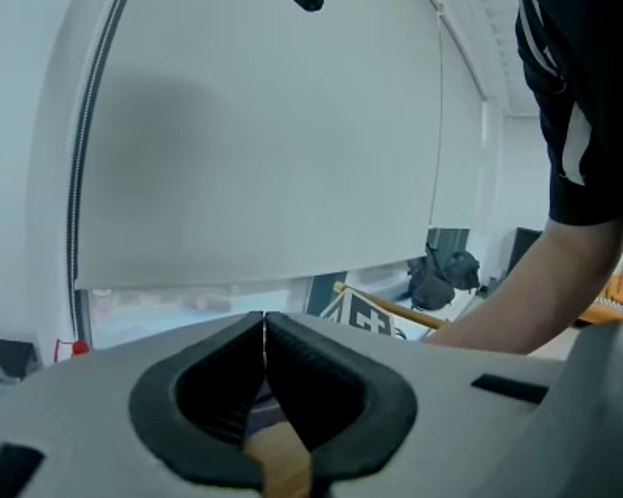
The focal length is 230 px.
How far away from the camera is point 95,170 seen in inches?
12.61

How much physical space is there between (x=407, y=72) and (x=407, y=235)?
2.858ft

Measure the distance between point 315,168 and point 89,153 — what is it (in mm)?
606

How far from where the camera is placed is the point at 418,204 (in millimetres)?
1322

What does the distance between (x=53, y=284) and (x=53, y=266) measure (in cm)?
3.5

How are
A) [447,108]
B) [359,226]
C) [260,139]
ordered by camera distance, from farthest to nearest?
[447,108]
[359,226]
[260,139]

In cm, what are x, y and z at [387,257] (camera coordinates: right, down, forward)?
(37.3, 4.8, 118.6)

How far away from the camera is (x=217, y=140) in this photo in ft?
1.564

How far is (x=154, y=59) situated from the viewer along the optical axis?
1.043 ft

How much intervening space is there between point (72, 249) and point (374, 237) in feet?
3.433

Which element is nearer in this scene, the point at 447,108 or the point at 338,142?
the point at 338,142

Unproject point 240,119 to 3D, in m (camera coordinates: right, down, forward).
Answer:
(-0.167, -0.317, 0.498)

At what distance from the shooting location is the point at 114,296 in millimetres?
640

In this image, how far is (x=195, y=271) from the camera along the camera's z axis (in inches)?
21.15

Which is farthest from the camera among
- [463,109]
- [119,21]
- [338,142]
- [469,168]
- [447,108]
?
[469,168]

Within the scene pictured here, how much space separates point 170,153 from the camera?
41.3 cm

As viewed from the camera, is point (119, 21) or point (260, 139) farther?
point (260, 139)

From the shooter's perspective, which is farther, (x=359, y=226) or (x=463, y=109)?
(x=463, y=109)

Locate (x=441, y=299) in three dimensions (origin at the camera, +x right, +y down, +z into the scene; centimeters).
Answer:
(93.2, 38.1, 166.9)

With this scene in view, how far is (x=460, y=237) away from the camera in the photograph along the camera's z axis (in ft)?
8.581

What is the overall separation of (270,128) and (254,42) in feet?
0.795

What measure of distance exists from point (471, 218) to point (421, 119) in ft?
6.107

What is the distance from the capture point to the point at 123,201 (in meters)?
0.378
